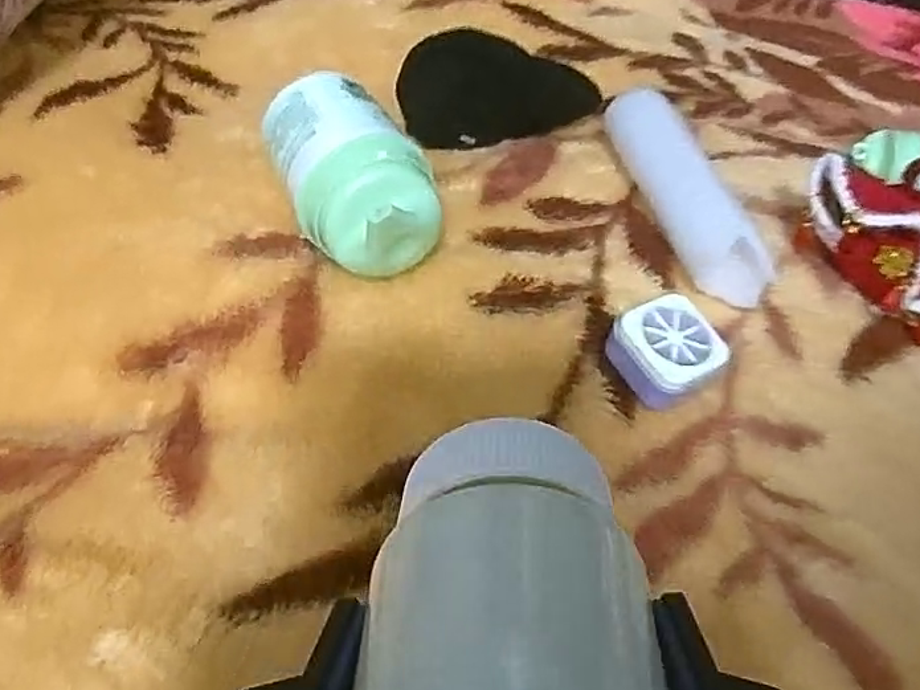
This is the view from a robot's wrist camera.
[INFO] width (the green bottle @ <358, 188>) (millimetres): 46
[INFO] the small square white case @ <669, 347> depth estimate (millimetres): 251
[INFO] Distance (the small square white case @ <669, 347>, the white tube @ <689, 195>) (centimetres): 7.3
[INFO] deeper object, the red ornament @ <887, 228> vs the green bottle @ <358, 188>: red ornament
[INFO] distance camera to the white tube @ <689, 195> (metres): 0.289
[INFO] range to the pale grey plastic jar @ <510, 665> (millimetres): 88
